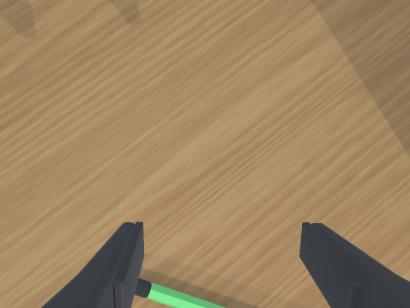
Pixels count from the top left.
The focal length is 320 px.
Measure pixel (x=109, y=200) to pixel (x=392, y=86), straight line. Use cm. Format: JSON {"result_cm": 17.4}
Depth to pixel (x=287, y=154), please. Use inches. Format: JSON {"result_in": 7.3}
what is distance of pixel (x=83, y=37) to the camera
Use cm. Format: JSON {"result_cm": 16.6}
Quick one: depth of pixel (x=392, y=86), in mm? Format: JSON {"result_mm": 197}
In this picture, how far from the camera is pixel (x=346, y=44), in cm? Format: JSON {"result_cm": 19.2}
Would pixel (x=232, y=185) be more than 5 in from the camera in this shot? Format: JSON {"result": true}
